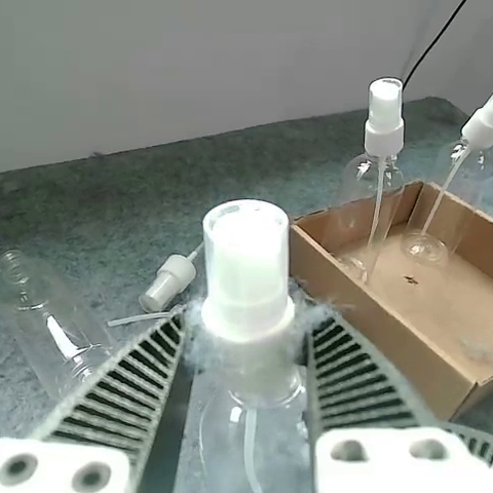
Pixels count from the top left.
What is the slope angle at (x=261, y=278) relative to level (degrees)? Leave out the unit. 76
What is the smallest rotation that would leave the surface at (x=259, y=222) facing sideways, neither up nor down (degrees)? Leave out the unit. 81
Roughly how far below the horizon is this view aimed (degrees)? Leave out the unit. 39
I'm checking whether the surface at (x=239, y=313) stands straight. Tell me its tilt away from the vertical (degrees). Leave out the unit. 15
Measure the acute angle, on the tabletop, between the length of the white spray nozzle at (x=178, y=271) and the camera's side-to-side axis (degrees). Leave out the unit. 61
